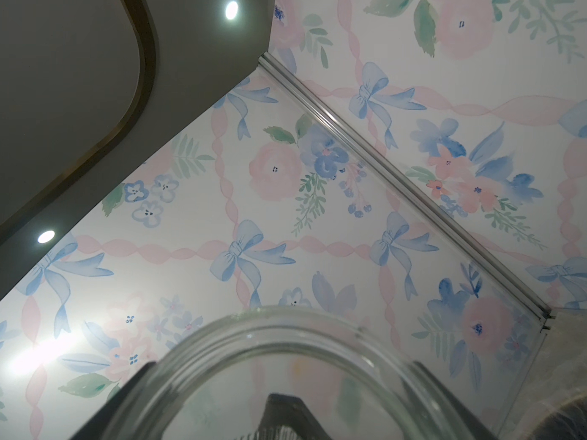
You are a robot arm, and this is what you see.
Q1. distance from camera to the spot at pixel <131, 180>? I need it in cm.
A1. 62.6

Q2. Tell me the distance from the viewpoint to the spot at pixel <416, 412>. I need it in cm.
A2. 8.7

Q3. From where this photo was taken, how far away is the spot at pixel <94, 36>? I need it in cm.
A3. 150.6

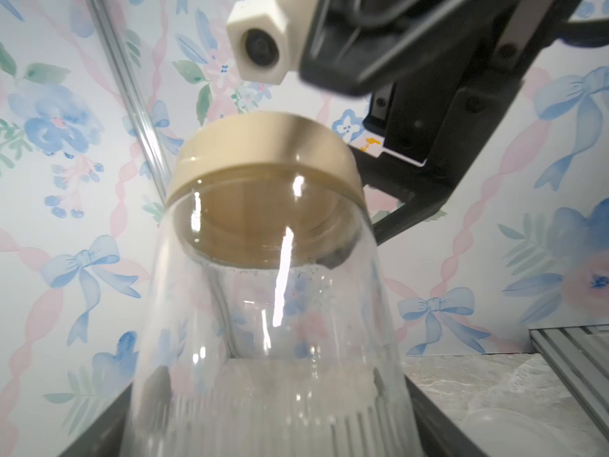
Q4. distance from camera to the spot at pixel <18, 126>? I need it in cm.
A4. 42.0

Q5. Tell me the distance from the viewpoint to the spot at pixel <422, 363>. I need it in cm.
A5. 51.8

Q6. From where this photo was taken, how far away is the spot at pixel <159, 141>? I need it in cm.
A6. 64.9

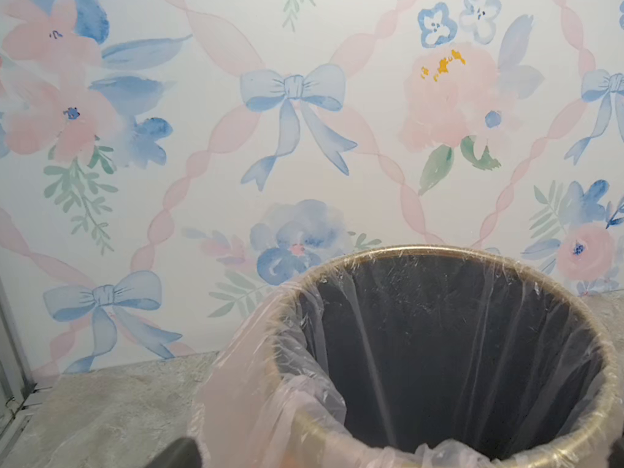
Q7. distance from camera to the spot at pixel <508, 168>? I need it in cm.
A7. 66.1

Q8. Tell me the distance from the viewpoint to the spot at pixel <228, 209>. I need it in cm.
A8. 64.5

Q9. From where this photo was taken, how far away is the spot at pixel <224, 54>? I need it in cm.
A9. 57.1

